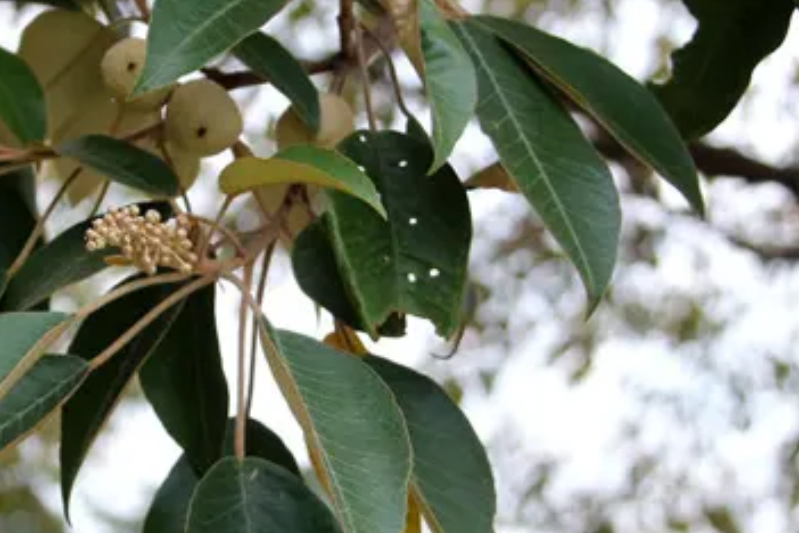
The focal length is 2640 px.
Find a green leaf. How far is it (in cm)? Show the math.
Pixel: (547, 160)
Endpoints: (463, 23), (613, 274)
Apparent size = √((613 − 463)² + (274 − 23)²) = 292 px
Real size ≈ 9.1 cm
Depth = focal length × real size ÷ apparent size = 2640 × 9.1 ÷ 292 = 82.3 cm
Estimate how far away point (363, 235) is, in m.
0.821
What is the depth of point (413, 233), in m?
0.833
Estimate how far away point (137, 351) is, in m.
0.836
